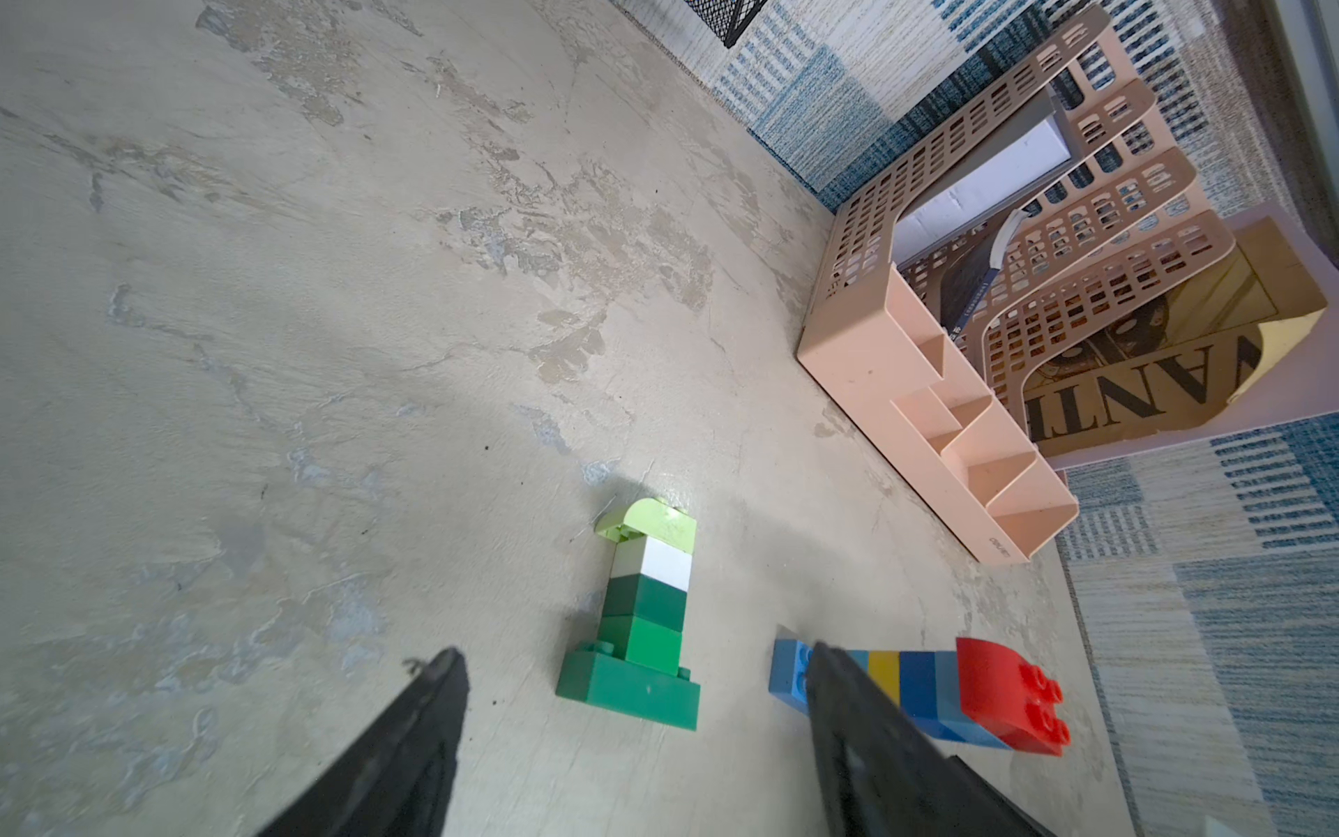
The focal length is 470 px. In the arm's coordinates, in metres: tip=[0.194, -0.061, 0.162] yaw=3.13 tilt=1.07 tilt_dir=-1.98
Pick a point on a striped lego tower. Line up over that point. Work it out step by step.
Striped lego tower: at (625, 675)
Spot straight below the gripper: (449, 668)
Offset right in the picture ~ 0.067 m
Offset up in the picture ~ -0.002 m
Picture right, in the arm's axes = (cos(yaw), sin(yaw)) = (cos(3.13), sin(3.13)) = (-1.000, 0.012)
Picture up, in the arm's axes = (-sin(yaw), cos(yaw)) = (-0.012, -1.000)
Move = offset right * picture right + offset up * picture up = 0.067 * (-1.000, 0.012) + (-0.002) * (-0.012, -1.000) = (-0.067, 0.003) m
Goal = tip + move = (0.194, -0.061) + (-0.067, 0.003) = (0.127, -0.058) m
Distance to move = sqrt((-0.067)**2 + 0.003**2) = 0.067 m
Lined up already (within 0.02 m)? 0.067 >= 0.02, so no
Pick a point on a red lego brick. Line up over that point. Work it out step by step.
Red lego brick: at (1011, 695)
Spot straight below the gripper: (449, 668)
Offset right in the picture ~ 0.207 m
Offset up in the picture ~ -0.011 m
Picture right, in the arm's axes = (cos(yaw), sin(yaw)) = (cos(3.13), sin(3.13)) = (-1.000, 0.012)
Picture up, in the arm's axes = (-sin(yaw), cos(yaw)) = (-0.012, -1.000)
Move = offset right * picture right + offset up * picture up = 0.207 * (-1.000, 0.012) + (-0.011) * (-0.012, -1.000) = (-0.207, 0.013) m
Goal = tip + move = (0.194, -0.061) + (-0.207, 0.013) = (-0.013, -0.048) m
Distance to move = sqrt((-0.207)**2 + 0.013**2) = 0.207 m
Lined up already (within 0.02 m)? 0.207 >= 0.02, so no
